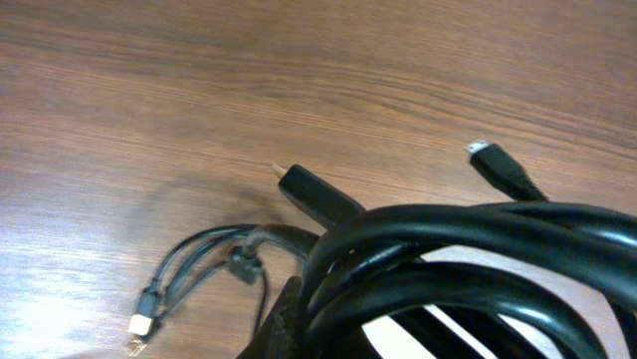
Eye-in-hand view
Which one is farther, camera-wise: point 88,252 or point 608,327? point 608,327
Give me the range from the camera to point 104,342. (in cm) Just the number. 30.5
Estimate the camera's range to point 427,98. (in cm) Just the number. 31.0
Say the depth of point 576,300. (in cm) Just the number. 34.2
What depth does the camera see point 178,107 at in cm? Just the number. 29.2
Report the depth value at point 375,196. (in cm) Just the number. 31.4
